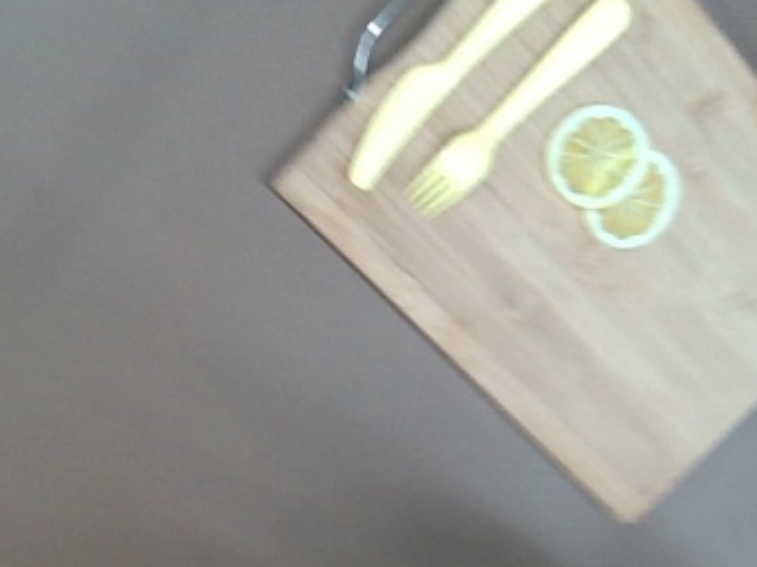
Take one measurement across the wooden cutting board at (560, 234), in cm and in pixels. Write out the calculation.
True span ≈ 24.2 cm
Edges: (444, 351), (739, 56)
Span in pixels = √((739 − 444)² + (351 − 56)²) = 417 px
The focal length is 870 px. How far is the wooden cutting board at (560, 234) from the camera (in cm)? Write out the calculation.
Depth = focal length × true span / span in pixels = 870 × 24.2 / 417 = 50.5 cm
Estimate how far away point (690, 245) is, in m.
0.533
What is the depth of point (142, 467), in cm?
54.9
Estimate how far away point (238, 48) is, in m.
0.484
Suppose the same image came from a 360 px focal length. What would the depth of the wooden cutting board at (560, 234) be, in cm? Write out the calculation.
Depth = focal length × true span / span in pixels = 360 × 24.2 / 417 = 20.9 cm
